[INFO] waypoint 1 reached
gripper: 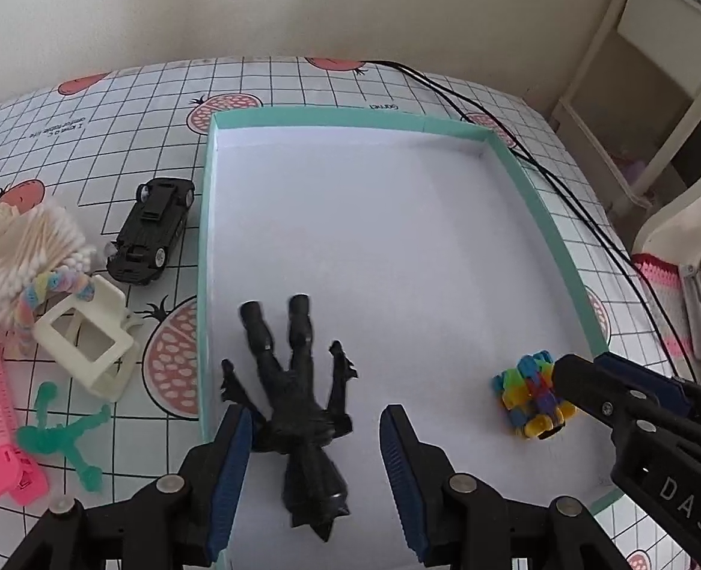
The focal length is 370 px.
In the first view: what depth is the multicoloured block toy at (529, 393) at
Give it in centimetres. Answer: approximately 17.2 cm
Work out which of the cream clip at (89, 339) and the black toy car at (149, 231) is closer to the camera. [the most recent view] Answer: the cream clip
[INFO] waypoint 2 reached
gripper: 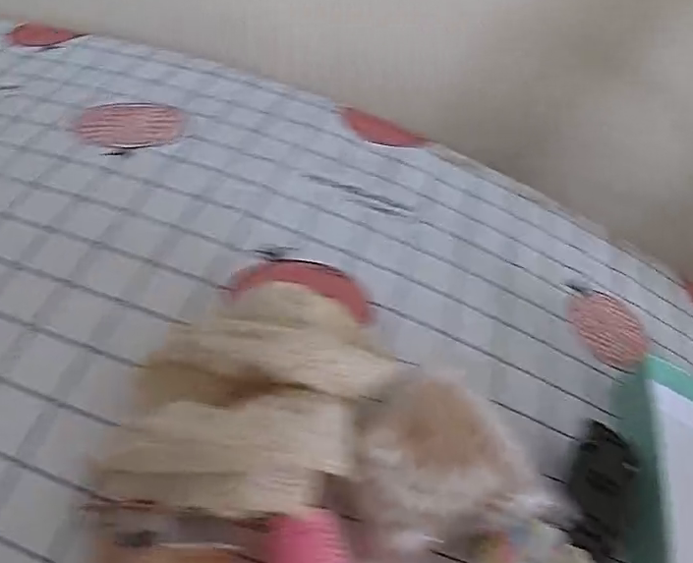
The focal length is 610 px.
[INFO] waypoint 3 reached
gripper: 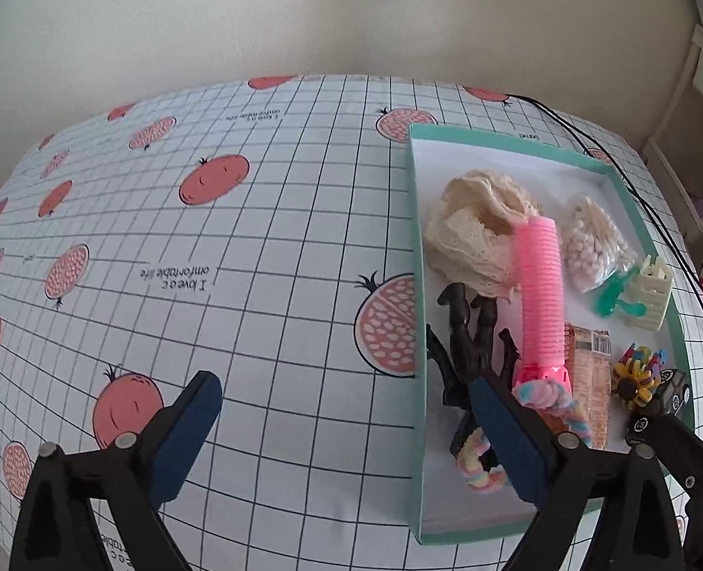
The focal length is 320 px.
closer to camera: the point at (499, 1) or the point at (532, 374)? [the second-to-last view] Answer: the point at (532, 374)
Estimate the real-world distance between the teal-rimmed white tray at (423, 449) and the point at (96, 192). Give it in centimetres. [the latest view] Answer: approximately 38.6 cm
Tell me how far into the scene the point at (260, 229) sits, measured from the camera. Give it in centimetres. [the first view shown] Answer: approximately 21.0 cm
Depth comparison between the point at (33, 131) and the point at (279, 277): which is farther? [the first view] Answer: the point at (33, 131)
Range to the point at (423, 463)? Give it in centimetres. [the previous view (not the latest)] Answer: approximately 21.0 cm
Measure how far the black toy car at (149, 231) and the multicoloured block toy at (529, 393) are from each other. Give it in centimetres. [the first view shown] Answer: approximately 22.2 cm
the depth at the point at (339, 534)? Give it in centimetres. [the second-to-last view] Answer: approximately 20.6 cm
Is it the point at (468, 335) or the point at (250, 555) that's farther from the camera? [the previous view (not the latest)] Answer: the point at (468, 335)
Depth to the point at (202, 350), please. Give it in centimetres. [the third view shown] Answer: approximately 17.5 cm
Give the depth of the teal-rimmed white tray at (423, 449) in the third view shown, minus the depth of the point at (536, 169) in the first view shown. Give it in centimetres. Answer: -19.4 cm
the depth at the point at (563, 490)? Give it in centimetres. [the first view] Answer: approximately 16.9 cm
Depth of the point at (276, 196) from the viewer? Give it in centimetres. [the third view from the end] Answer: approximately 22.6 cm
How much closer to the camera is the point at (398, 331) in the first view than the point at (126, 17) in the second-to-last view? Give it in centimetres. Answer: 28.0 cm
